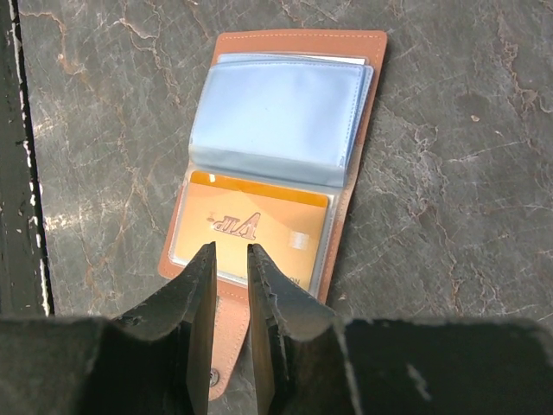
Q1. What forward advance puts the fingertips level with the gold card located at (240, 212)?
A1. about 51 millimeters

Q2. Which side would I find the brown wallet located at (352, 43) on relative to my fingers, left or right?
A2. right

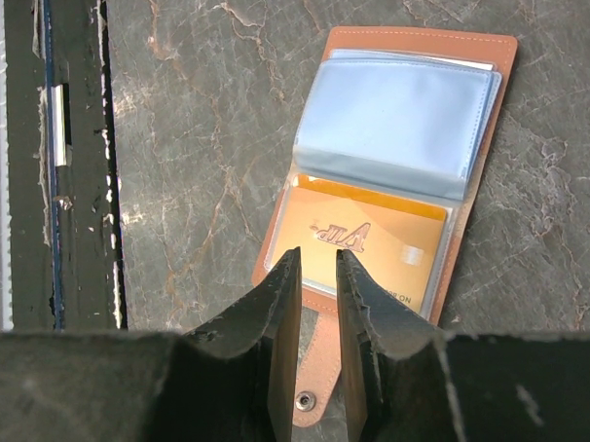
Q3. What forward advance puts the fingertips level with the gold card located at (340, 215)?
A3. about 56 millimeters

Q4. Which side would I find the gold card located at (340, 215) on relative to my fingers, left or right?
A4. right

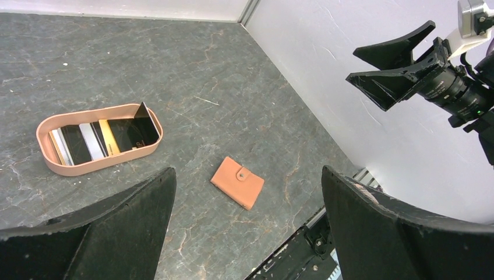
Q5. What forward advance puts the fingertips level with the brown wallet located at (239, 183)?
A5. about 196 millimeters

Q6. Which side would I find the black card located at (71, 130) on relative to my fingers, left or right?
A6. left

